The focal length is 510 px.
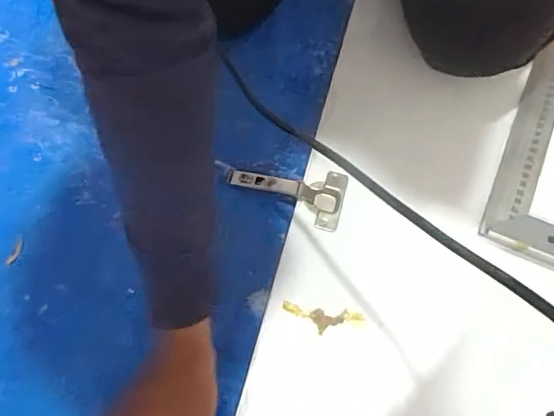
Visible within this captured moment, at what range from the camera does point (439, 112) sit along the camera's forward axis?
22.67 inches

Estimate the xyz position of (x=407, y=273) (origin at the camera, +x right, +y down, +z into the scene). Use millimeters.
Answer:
(120, 61, 499)

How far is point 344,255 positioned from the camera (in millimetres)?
503

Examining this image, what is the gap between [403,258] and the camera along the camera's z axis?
0.50 metres

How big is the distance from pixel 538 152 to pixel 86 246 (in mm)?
462

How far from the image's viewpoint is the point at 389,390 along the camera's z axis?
0.46 metres

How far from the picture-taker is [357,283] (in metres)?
0.49

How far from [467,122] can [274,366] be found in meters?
0.33

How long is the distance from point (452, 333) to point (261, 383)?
0.572ft

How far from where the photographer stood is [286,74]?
586 mm

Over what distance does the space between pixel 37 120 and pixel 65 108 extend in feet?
0.11

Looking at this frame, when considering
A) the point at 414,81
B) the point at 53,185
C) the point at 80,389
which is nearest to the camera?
the point at 80,389

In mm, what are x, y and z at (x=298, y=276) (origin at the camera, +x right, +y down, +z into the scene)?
(19, 65, 489)

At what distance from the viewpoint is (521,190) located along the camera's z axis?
1.766 feet

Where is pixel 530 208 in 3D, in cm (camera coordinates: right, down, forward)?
(24.1, 0.1, 53.2)

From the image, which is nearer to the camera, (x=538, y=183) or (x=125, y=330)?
(x=125, y=330)

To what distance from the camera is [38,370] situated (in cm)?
45.0

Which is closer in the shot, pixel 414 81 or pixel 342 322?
pixel 342 322

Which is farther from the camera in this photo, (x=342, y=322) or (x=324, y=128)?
(x=324, y=128)

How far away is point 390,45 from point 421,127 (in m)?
0.10

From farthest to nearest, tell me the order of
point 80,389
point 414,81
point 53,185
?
1. point 414,81
2. point 53,185
3. point 80,389

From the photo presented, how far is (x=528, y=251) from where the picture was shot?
1.655 ft

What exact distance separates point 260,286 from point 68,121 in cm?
27.6
